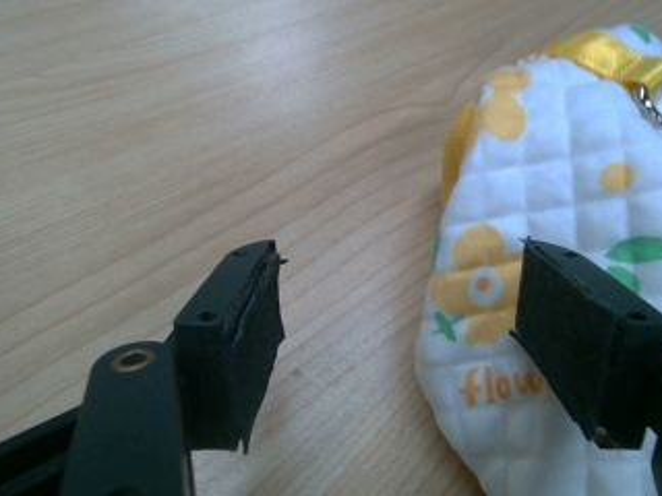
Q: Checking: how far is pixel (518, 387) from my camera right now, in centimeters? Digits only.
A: 9.5
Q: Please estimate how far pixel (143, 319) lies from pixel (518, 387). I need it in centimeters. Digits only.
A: 10.9
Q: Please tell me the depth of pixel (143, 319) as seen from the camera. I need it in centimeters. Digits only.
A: 14.2
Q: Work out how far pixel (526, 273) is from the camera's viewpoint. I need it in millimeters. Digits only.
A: 87
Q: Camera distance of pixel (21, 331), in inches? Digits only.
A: 5.4
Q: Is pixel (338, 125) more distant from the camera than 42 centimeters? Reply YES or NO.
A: NO
